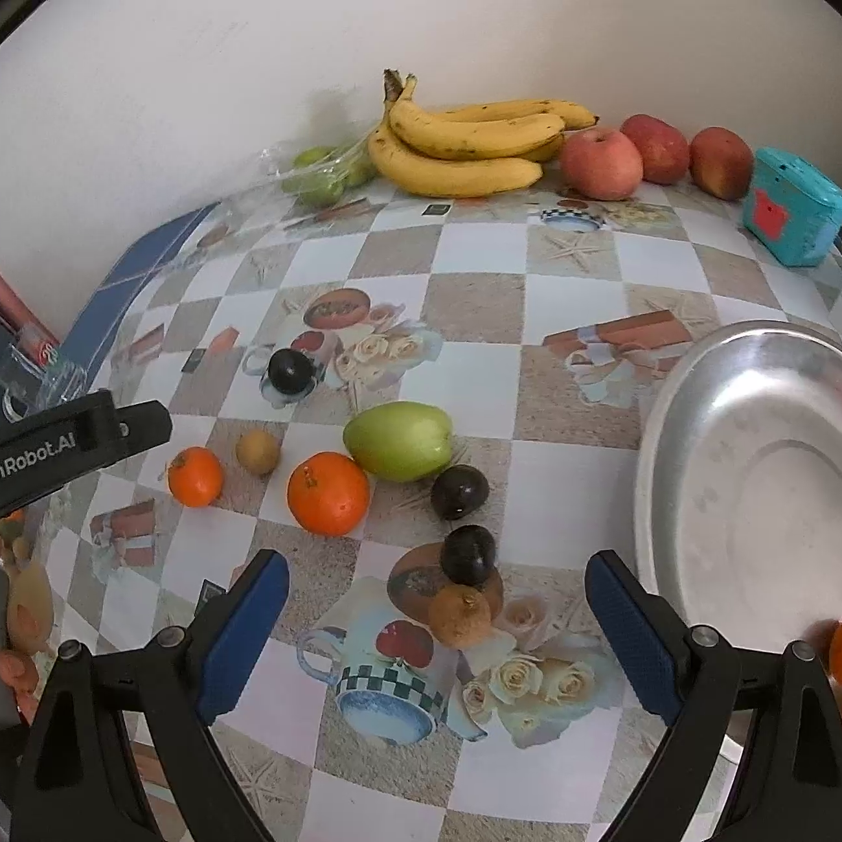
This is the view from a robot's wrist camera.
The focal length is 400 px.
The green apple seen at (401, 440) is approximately four centimetres in width.
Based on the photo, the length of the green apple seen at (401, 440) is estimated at five centimetres.
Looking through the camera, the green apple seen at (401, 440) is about seventeen centimetres away.
